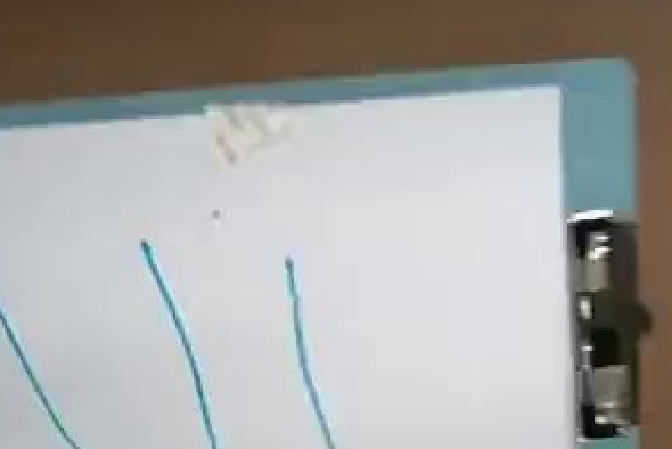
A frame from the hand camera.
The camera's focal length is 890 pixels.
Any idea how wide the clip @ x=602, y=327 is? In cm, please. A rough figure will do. about 3 cm
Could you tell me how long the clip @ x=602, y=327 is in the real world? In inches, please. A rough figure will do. about 4 in
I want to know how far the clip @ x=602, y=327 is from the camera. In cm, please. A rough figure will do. about 38 cm
